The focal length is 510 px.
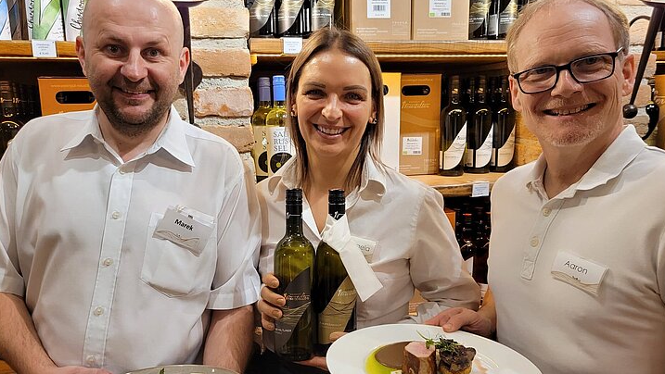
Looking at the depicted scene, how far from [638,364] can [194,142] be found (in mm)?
1168

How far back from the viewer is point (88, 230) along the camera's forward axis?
125 cm

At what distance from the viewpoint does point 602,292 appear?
1.03 meters

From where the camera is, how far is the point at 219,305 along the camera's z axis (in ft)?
4.42

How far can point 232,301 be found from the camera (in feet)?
4.44

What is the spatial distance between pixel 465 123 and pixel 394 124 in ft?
1.19

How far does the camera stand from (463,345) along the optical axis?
1.10 meters

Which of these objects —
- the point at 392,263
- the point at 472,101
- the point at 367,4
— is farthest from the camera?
the point at 472,101

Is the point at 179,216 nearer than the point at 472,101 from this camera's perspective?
Yes

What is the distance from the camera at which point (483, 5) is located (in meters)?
2.18

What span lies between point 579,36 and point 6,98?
191cm

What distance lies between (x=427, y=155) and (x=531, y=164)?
2.94ft

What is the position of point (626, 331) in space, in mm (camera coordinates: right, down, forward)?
(592, 292, 1024)

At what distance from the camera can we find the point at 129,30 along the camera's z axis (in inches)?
47.9

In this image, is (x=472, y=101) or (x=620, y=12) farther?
(x=472, y=101)

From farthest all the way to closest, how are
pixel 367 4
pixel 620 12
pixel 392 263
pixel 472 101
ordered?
pixel 472 101
pixel 367 4
pixel 392 263
pixel 620 12

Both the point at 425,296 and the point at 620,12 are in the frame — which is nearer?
the point at 620,12

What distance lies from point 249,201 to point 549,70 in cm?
83

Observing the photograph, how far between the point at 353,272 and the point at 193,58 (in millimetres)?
1047

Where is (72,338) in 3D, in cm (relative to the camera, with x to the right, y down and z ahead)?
(-64, 37, 124)

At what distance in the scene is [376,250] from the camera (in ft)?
4.46

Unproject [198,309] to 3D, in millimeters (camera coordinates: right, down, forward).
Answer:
(-349, 321, 1317)

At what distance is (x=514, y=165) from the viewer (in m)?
2.38
